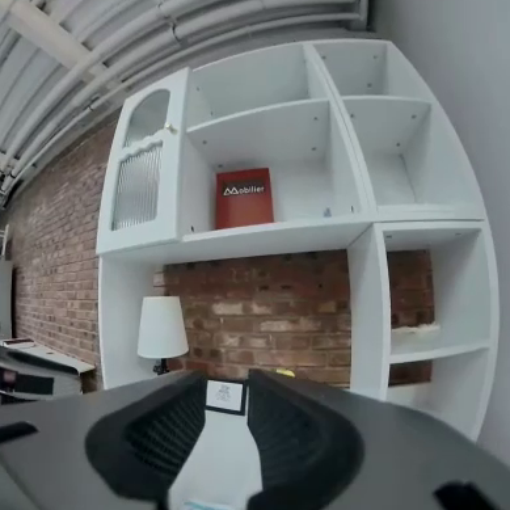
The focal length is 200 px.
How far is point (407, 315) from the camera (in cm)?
51.0
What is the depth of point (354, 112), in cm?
37.2
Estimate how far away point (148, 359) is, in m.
0.682
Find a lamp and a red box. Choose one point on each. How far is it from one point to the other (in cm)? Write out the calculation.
Lamp: at (161, 340), depth ≈ 52.9 cm
Red box: at (243, 193), depth ≈ 58.2 cm
Gap across the image ≈ 49.4 cm
Depth gap = 58.2 − 52.9 = 5.3 cm
Straight-line distance = √(gap across the image² + depth gap²) = √(49.4² + 5.3²) = 49.7 cm
